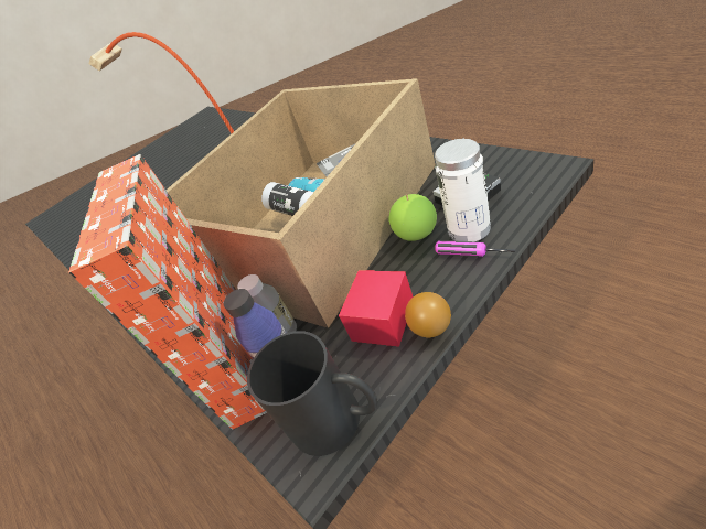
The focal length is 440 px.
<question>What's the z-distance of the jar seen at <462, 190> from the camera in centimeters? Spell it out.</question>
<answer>Fifty-nine centimetres.</answer>
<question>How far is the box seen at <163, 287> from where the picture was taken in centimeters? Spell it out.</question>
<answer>Forty centimetres.</answer>
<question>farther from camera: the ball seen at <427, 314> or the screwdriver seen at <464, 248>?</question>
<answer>The screwdriver.</answer>
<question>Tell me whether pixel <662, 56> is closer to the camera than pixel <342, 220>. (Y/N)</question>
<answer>N.</answer>
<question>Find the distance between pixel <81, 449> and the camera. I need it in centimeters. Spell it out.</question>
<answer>One hundred fifty-two centimetres.</answer>
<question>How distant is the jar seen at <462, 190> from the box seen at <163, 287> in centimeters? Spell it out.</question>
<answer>Thirty-nine centimetres.</answer>
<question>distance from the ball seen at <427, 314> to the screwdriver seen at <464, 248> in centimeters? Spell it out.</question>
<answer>Fifteen centimetres.</answer>
